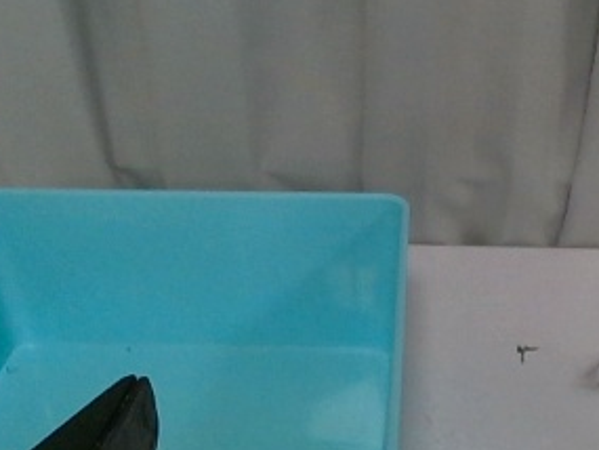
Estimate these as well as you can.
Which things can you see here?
A turquoise bin, a grey curtain, a white surface with a small dark mark, a dark gripper tip and a pale blurry bit at the right edge.

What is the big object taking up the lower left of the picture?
a turquoise plastic bin

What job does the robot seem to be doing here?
The gripper is reaching over a bin that looks empty, perhaps to put something in or take something out, but it isn't clear which.

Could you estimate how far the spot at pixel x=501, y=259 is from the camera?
56.8 centimetres

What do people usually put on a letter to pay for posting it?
a postage stamp

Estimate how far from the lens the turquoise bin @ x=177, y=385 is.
47.9 centimetres

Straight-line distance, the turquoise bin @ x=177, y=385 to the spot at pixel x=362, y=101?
20.0 centimetres

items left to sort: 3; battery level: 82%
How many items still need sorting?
3 items

